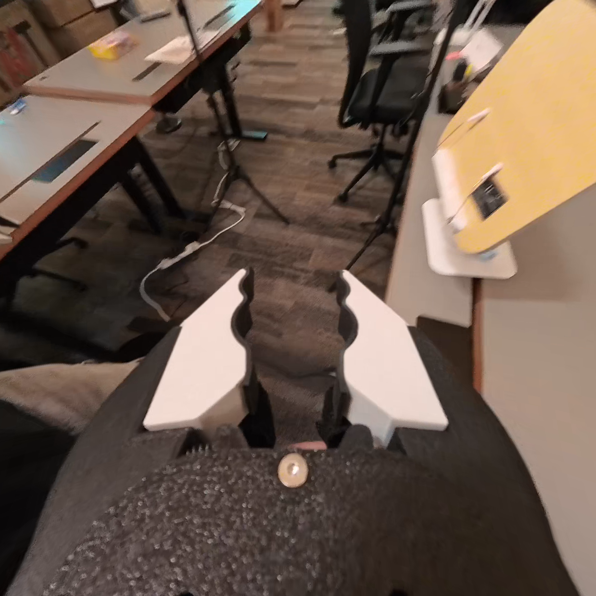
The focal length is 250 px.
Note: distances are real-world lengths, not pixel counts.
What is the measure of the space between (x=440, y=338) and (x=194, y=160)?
2.431 meters

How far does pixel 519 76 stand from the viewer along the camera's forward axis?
1.280 feet

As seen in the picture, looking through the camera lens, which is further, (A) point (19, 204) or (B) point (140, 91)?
(B) point (140, 91)

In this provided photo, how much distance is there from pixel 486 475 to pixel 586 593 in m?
0.511

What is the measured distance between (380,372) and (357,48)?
1.677 metres

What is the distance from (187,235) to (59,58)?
2.734 m

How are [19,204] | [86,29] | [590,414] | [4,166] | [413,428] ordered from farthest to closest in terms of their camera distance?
[86,29]
[4,166]
[19,204]
[590,414]
[413,428]

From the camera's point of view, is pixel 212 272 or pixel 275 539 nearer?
pixel 275 539

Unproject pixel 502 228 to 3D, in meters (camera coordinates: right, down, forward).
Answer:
(0.288, -0.098, 0.352)

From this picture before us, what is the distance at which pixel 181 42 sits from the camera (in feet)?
4.283

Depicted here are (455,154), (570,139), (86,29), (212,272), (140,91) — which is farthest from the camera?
(86,29)

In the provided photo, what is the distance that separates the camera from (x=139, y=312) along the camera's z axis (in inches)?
58.11

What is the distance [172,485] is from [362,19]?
186.2cm

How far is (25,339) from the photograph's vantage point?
1.434m

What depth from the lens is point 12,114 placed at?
3.736 feet

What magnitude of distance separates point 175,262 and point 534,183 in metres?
1.720

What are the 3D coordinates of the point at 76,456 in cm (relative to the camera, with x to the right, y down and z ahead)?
(-4.9, 3.5, 5.6)

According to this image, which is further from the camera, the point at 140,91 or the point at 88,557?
the point at 140,91

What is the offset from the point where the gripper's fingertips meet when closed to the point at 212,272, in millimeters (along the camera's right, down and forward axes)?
(-539, -147, 1427)

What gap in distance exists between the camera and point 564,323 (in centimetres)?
46.1

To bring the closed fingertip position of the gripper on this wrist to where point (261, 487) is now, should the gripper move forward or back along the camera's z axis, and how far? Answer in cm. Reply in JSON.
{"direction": "back", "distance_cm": 10.5}

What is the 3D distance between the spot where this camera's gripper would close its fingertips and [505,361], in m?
0.481

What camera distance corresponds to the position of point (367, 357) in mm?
80

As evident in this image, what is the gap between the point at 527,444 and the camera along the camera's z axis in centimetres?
37.9

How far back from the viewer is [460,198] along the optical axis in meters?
0.444

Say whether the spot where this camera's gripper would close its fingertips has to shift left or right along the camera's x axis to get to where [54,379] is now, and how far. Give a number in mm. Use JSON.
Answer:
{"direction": "left", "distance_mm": 312}

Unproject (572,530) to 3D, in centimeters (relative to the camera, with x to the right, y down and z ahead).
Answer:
(36.2, 30.7, 33.0)
